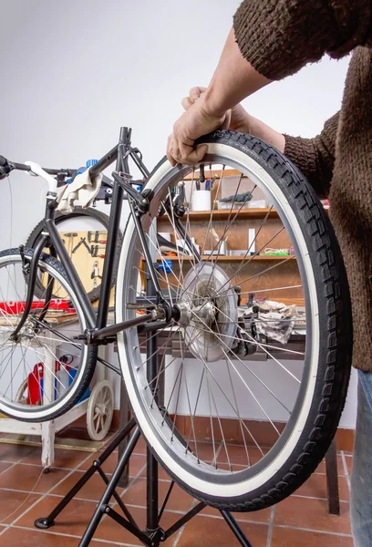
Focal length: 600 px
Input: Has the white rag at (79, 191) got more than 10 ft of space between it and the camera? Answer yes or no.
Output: no
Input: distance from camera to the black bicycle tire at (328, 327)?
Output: 3.5 ft
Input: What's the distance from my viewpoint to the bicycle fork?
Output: 6.5 ft
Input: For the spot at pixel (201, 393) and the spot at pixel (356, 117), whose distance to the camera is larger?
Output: the spot at pixel (201, 393)
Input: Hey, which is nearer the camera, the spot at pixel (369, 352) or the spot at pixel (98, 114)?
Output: the spot at pixel (369, 352)
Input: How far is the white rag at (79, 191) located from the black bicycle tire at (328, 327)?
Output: 3.0 ft
